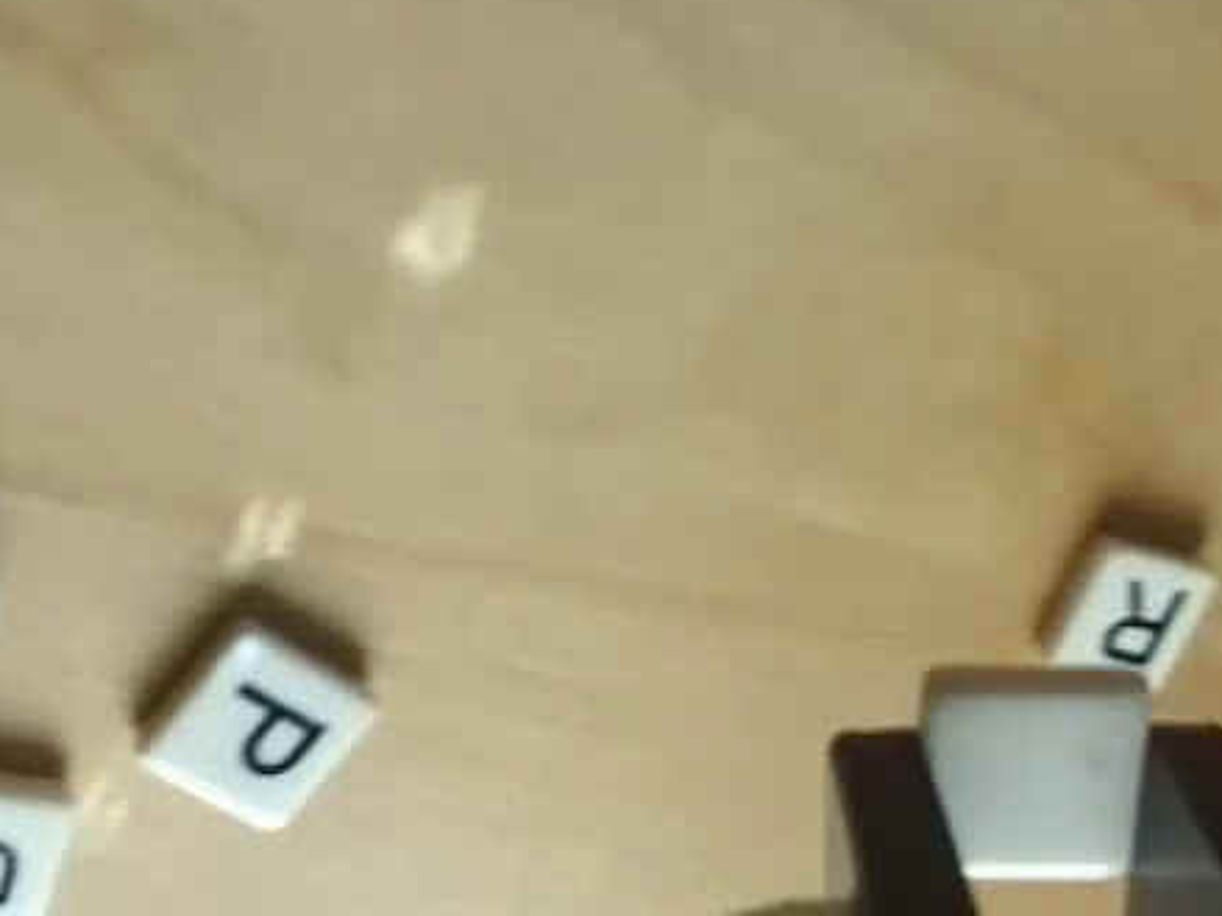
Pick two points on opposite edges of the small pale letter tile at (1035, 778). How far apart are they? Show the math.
Physical size ≈ 1.8 cm
Endpoints: (1035, 666), (1035, 881)
Size in the image = 881 - 666 = 215 px
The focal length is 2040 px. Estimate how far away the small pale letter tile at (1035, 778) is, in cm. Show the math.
Distance = focal length · physical size / size in the image = 2040 · 1.8 / 215 = 17.1 cm
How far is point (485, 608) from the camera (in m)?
0.218
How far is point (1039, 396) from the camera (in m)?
0.231
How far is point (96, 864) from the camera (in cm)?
21.7
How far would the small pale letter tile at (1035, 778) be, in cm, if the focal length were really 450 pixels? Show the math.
Distance = focal length · physical size / size in the image = 450 · 1.8 / 215 = 3.8 cm
